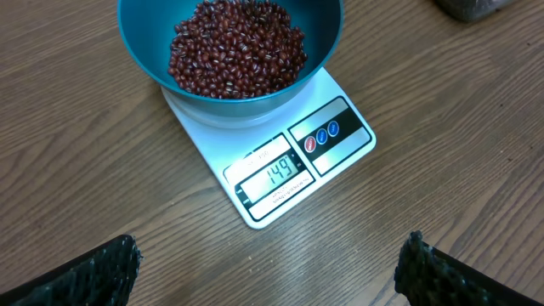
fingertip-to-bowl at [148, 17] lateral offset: 10 centimeters left
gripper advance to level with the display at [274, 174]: 15 centimeters
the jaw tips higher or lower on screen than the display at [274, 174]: lower
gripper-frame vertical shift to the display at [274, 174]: 6 centimeters down
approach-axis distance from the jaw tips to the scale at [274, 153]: 16 centimeters
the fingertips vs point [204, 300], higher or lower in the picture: higher
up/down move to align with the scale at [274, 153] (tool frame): 4 centimeters down
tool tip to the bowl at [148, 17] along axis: 18 centimeters
